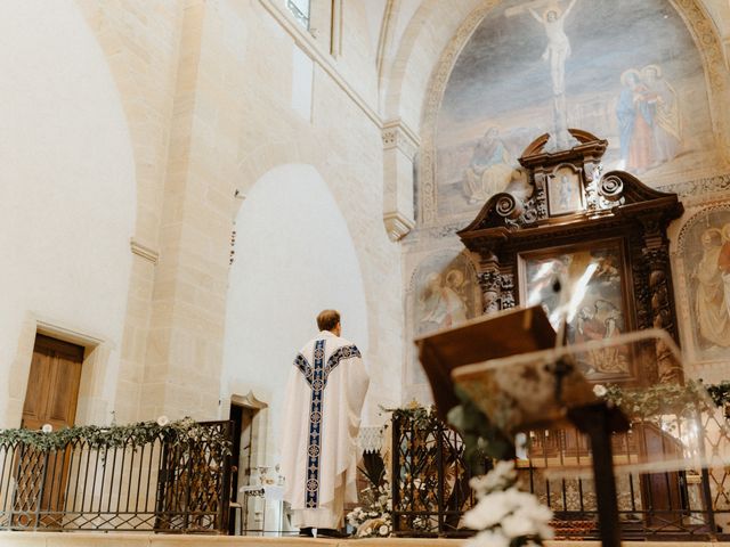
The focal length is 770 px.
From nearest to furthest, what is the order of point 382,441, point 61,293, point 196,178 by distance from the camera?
point 61,293, point 196,178, point 382,441

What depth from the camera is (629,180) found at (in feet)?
44.6

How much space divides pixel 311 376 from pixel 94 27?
18.2 ft

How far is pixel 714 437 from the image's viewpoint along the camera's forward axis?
7.89 m

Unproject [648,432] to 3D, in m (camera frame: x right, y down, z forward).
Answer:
(2.58, 1.45, 6.97)

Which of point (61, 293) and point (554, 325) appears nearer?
point (61, 293)

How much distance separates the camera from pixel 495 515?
8.01 ft

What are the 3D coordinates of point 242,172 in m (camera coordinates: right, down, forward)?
(-1.83, -1.50, 11.42)

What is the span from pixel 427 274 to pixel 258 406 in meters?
5.76

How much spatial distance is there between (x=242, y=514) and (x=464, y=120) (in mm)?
9678

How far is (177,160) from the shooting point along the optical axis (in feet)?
32.8

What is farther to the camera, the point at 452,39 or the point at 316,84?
the point at 452,39

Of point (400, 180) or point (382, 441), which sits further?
point (400, 180)

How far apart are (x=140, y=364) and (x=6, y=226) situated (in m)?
2.31

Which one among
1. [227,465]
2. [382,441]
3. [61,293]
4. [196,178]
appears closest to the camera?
[227,465]

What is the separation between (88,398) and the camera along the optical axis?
8492 millimetres

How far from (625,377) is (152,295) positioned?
25.6 feet

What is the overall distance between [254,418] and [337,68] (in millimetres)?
6923

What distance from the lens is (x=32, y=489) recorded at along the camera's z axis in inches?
282

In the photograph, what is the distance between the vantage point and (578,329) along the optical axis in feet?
44.3

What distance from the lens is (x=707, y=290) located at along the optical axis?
12867 mm

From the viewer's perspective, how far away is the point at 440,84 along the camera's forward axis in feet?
55.9

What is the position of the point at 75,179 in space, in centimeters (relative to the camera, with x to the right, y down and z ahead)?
(-324, -105, 859)
